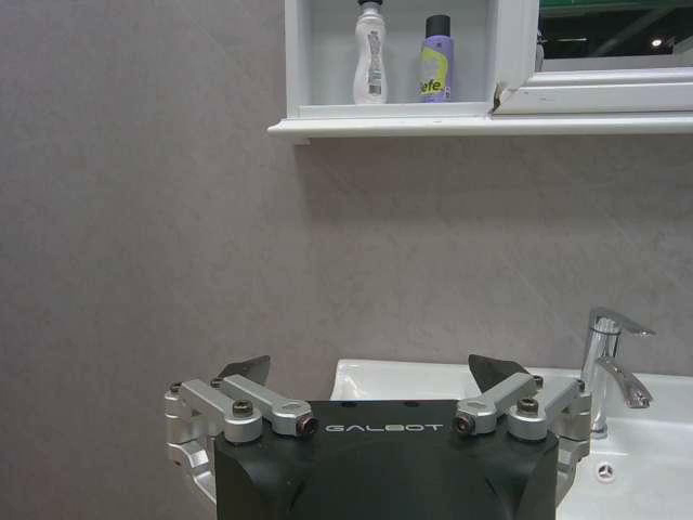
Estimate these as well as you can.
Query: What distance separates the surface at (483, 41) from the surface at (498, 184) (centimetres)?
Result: Somewhere around 21.2 centimetres.
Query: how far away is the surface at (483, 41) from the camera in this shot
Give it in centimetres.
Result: I'd estimate 62.8 centimetres.
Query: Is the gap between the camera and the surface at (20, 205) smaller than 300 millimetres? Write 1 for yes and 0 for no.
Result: 0
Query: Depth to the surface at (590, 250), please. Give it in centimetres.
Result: Around 66.1 centimetres.
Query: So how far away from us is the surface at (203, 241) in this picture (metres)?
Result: Roughly 0.748 metres from the viewpoint.
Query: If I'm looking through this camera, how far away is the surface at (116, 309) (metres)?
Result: The depth is 0.796 metres.
